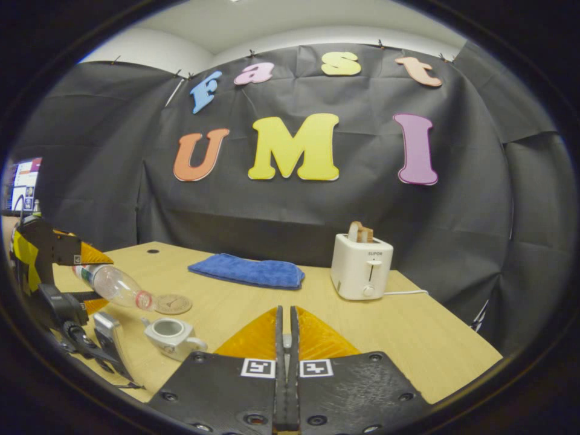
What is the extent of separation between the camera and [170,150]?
996mm

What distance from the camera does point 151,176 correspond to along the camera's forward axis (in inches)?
39.15

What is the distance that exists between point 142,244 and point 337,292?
104.2 centimetres

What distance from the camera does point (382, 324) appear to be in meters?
0.324

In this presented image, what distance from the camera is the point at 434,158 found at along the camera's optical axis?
22.77 inches

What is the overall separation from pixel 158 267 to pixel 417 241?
95.5cm

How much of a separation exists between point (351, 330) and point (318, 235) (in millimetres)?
452

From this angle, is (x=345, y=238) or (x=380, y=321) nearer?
(x=380, y=321)

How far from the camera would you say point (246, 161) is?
82.3 cm

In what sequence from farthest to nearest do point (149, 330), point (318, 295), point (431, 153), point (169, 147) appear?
point (169, 147), point (431, 153), point (318, 295), point (149, 330)

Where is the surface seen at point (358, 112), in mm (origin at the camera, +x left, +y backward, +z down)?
(-275, -668, -489)

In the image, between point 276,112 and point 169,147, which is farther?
point 169,147

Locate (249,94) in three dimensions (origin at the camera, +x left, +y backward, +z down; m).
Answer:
(0.203, -0.845, -0.740)

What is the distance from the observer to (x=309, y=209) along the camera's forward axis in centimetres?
73.2

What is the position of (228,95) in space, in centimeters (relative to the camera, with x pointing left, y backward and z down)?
(34.0, -90.0, -80.7)

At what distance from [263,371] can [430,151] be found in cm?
83.6

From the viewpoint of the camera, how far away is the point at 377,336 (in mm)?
282

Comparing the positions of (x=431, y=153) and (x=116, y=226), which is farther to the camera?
(x=116, y=226)

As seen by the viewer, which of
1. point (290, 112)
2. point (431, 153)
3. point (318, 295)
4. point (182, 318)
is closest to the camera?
point (182, 318)

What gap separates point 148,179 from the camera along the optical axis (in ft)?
3.320

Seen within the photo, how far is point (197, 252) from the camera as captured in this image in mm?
867

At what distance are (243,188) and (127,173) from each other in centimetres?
78.8

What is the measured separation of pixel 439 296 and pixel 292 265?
2.103ft
